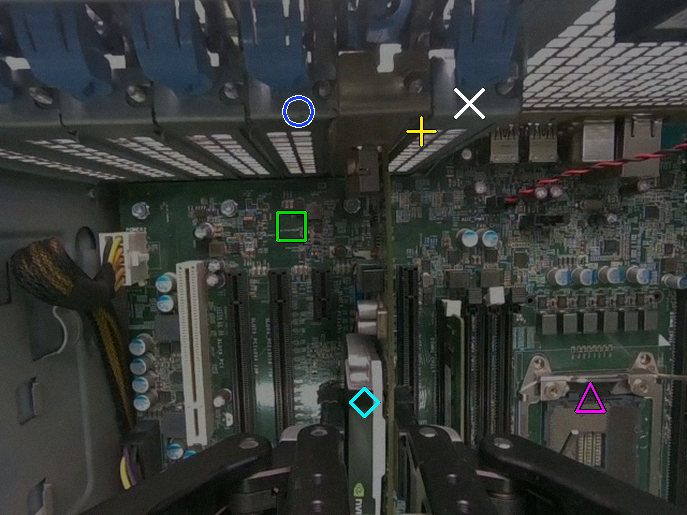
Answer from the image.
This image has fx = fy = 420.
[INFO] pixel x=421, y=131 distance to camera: 11.1 cm
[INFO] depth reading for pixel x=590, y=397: 21.4 cm
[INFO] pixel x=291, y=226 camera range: 20.3 cm
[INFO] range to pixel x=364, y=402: 13.1 cm
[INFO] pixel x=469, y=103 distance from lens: 9.4 cm
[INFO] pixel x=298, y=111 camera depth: 9.3 cm
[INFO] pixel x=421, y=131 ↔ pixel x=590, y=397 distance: 18.0 cm
